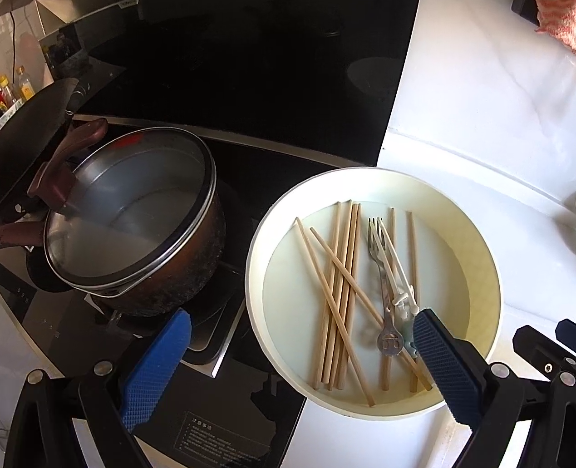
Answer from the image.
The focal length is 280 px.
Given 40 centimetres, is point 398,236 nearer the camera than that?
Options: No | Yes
Yes
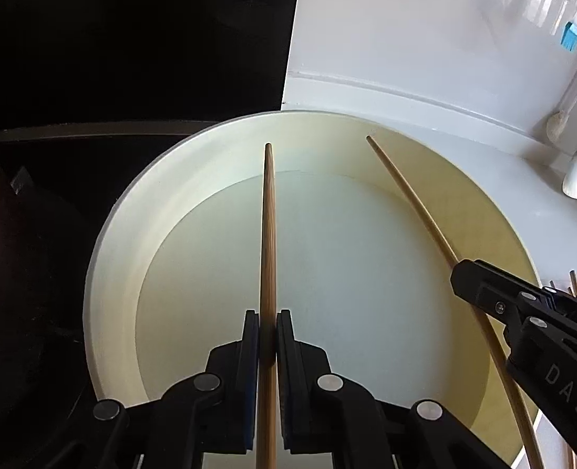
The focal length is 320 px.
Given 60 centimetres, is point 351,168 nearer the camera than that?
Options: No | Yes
Yes
